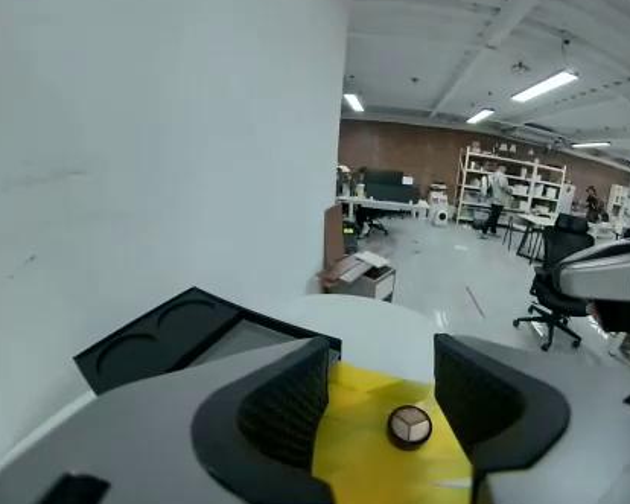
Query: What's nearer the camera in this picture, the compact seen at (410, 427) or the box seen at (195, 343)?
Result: The compact
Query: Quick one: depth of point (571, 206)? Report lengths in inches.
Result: About 123.9 inches
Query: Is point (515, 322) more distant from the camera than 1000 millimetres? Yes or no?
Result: Yes
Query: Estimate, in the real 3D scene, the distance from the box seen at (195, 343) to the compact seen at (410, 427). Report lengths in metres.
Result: About 0.261 metres
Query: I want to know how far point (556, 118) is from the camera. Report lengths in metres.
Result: About 2.411 metres
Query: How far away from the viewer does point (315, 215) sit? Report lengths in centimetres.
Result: About 126.0 centimetres
